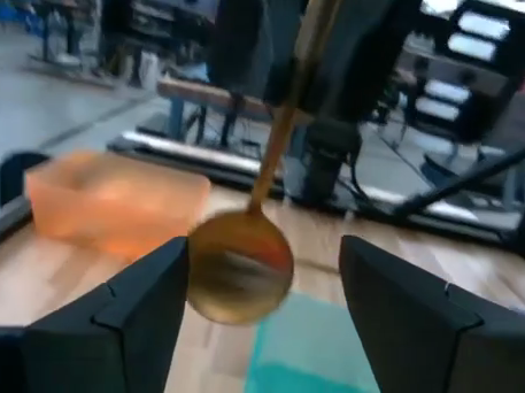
Query: Within the camera frame, is the teal bin at (308, 357) situated up or down from the gold spoon at (241, 260)?
Options: up | down
Result: down
Query: The gold spoon at (241, 260) stays put while the teal bin at (308, 357) is moved to it. Is that move closer to the camera or farther from the camera?
Options: closer | farther
Result: closer
Query: Quick one: is the gripper right or left of the teal bin at (308, 357) in the frame?
Options: left | right
Result: left
